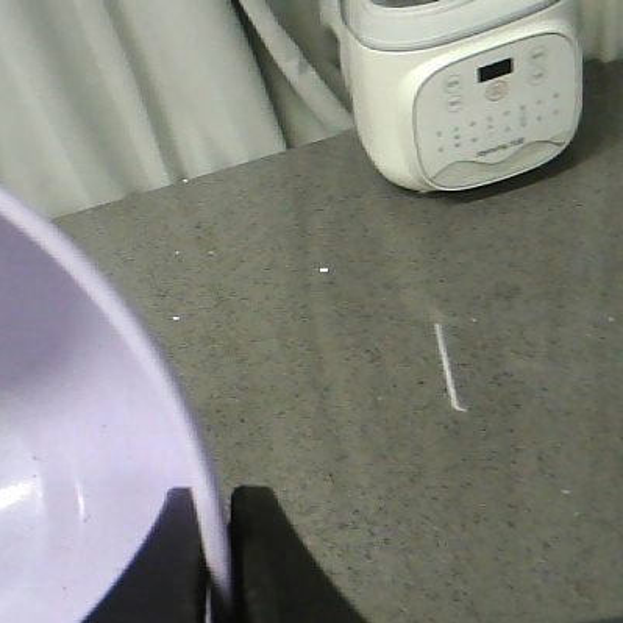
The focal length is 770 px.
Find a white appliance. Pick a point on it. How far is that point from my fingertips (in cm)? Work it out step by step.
Where the fingertips would meet: at (225, 541), depth: about 12.0 cm
White appliance: at (464, 86), depth: about 67.4 cm
Ahead = object depth - fingertip depth = 67.4 - 12.0 = 55.4 cm
Right of the fingertips: about 20.8 cm
Down from the fingertips: about -25.9 cm
Straight-line distance = sqrt(ahead^2 + right^2 + down^2) = sqrt(55.4^2 + 20.8^2 + (-25.9)^2) = 64.6 cm
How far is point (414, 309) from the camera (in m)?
0.676
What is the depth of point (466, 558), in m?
0.500
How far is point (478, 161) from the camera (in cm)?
72.1
